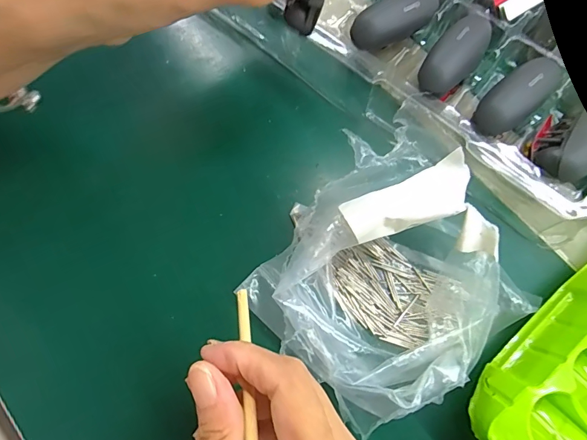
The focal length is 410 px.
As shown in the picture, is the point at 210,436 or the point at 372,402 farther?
the point at 372,402

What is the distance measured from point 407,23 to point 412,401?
215 millimetres

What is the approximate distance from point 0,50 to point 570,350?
0.303 metres

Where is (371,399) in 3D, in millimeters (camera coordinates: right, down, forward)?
(40, 91, 210)

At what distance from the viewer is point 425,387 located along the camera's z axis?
7.88 inches

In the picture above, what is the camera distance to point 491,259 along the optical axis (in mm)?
197

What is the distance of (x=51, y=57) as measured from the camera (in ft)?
0.692

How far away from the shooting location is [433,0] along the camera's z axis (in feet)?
0.842

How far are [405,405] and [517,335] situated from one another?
0.074 m

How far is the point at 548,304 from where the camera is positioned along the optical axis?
0.734 ft

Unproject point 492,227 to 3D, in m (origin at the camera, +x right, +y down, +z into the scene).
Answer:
(0.096, 0.004, 0.199)

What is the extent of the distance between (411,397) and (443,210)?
0.092 m

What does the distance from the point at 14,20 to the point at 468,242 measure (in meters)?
0.232

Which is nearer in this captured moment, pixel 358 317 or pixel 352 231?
pixel 352 231

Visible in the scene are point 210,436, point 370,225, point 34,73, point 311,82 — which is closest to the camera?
point 210,436

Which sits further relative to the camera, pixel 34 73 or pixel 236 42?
pixel 236 42

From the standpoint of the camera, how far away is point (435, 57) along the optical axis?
0.237 m

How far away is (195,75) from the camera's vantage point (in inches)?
11.22

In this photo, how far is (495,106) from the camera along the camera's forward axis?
23.0 centimetres

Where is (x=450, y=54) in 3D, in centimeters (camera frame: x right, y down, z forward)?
(9.0, -9.5, 23.6)

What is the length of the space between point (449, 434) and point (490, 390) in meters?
0.045

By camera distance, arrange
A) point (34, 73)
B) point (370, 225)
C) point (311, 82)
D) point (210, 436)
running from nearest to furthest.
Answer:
1. point (210, 436)
2. point (370, 225)
3. point (34, 73)
4. point (311, 82)

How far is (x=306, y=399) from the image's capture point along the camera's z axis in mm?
149
